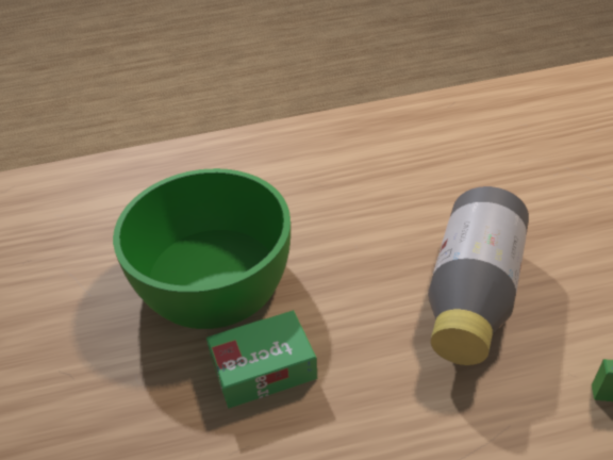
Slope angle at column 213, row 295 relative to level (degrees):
88
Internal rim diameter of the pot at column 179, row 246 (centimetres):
9.8
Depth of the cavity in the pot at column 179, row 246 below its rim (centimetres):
4.3
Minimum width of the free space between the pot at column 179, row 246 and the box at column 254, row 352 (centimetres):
1.1
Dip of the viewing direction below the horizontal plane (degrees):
44
